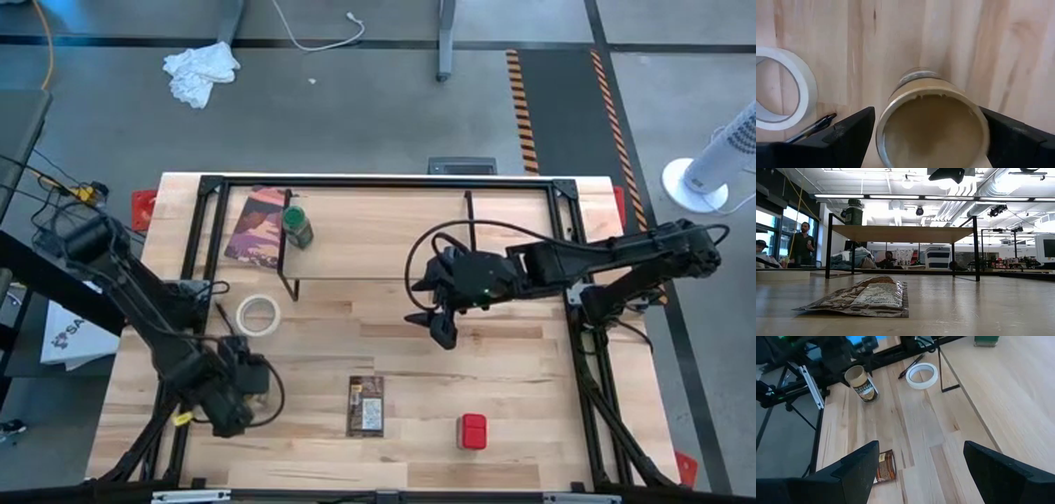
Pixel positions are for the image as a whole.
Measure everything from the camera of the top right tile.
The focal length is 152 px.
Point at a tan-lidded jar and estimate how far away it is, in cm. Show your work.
Location: (931, 122)
Edge pixels: (880, 117), (985, 117)
Size in pixels = 985 - 880 = 105 px
Physical size ~ 5.3 cm
Distance = focal length * physical size / size in pixels = 152 * 5.3 / 105 = 7.7 cm
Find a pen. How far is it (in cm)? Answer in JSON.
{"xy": [811, 128], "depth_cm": 19.6}
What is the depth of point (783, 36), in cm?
17.8
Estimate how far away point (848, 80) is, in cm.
18.7
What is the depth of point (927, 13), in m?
0.17
